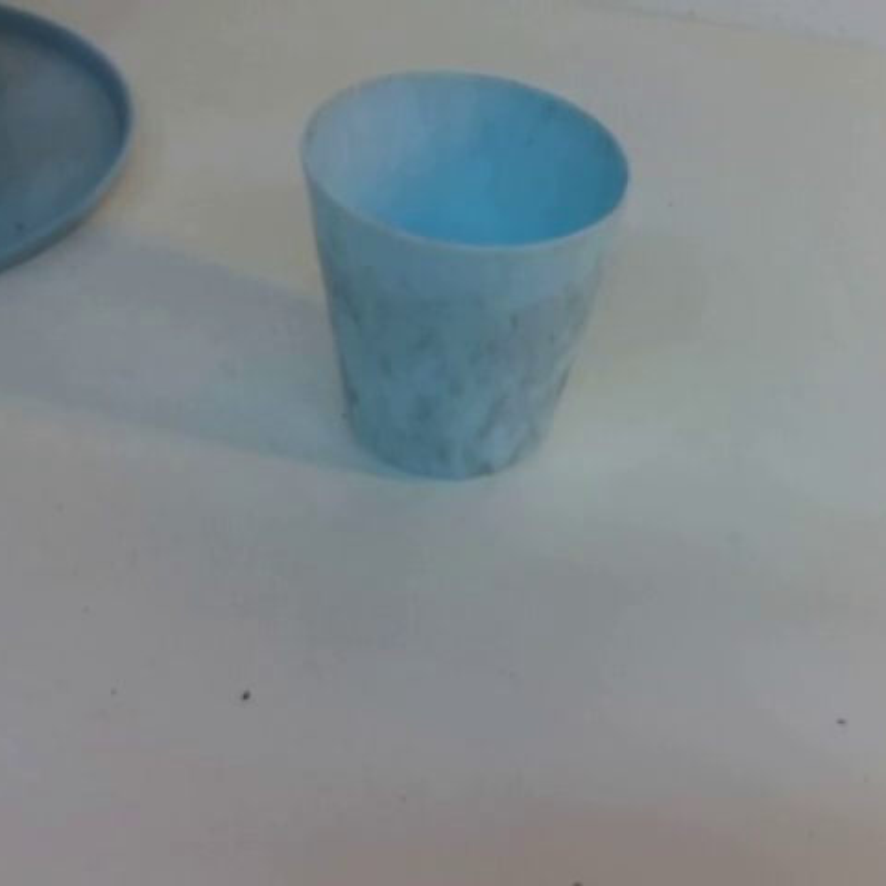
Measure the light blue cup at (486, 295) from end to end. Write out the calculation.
True size ≈ 9.7 cm
Edge pixels: (450, 75), (514, 459)
Size in the image = √((514 - 450)² + (459 - 75)²) = 389 px
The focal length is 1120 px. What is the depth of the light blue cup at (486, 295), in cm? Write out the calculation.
Depth = focal length × true size / size in the image = 1120 × 9.7 / 389 = 27.9 cm
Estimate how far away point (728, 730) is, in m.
0.262
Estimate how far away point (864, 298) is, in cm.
37.8
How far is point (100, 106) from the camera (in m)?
0.378
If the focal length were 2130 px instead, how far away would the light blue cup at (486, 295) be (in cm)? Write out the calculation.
Depth = focal length × true size / size in the image = 2130 × 9.7 / 389 = 53.1 cm
